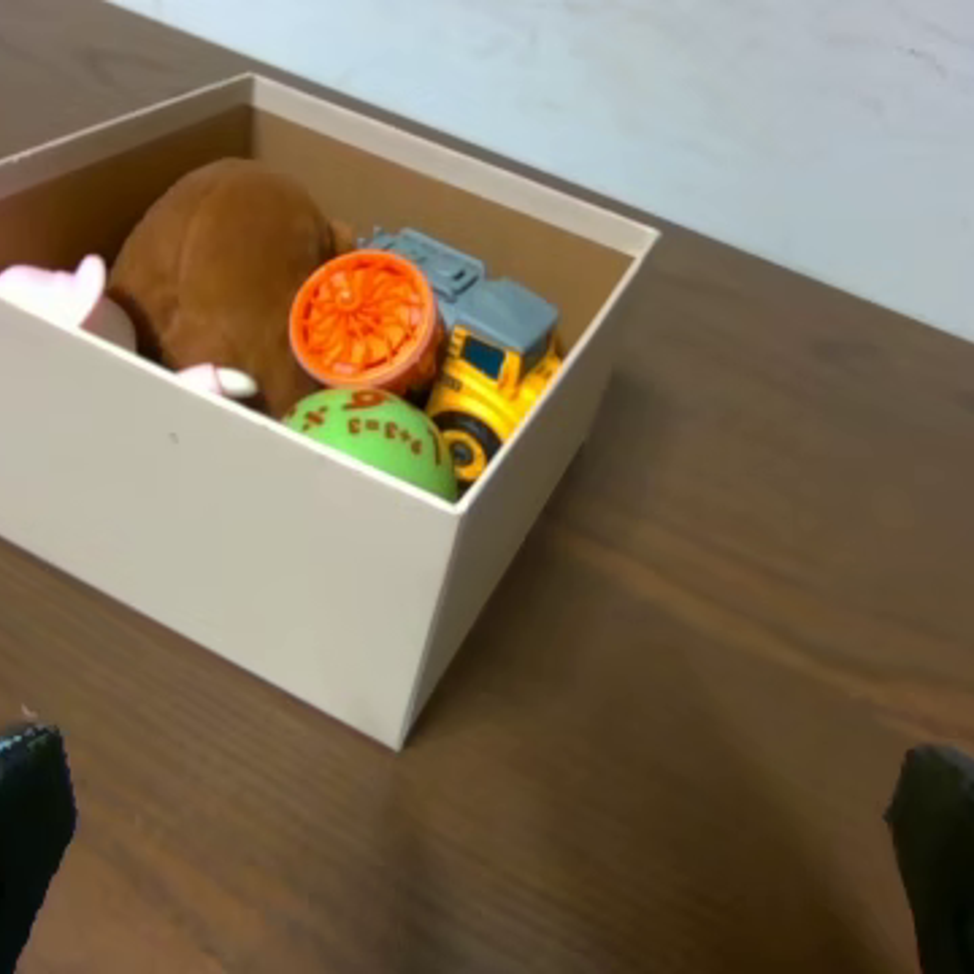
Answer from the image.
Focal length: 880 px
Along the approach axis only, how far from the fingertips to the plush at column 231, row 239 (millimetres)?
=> About 237 millimetres, forward only.
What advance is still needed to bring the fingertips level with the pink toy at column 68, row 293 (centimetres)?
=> About 19.6 centimetres along the axis.
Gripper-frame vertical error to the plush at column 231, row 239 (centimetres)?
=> The gripper should go 2.2 centimetres up.
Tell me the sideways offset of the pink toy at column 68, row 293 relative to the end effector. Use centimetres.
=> Maybe 12.6 centimetres to the left.
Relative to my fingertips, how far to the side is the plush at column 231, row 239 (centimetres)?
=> About 8.5 centimetres to the left.
